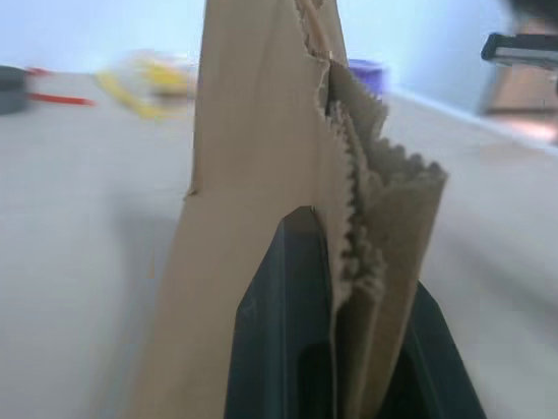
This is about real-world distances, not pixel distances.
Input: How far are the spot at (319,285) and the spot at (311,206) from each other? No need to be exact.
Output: The distance is about 0.02m.
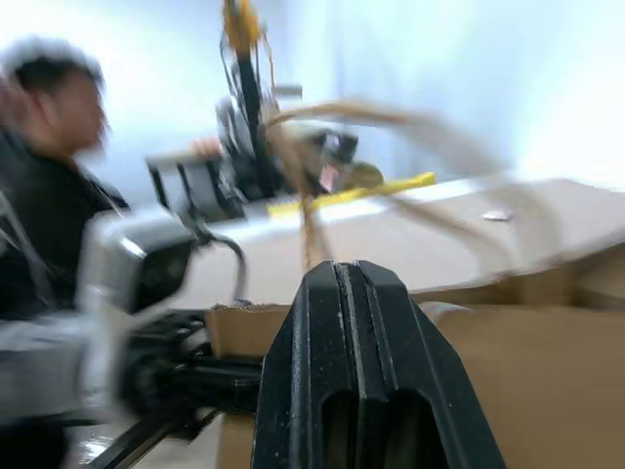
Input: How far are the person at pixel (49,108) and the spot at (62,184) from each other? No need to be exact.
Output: The distance is about 0.17m.
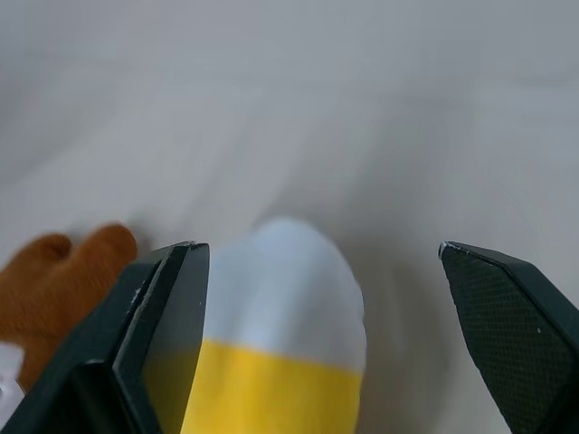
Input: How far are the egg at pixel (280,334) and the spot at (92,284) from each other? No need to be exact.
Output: The distance is about 0.09m.
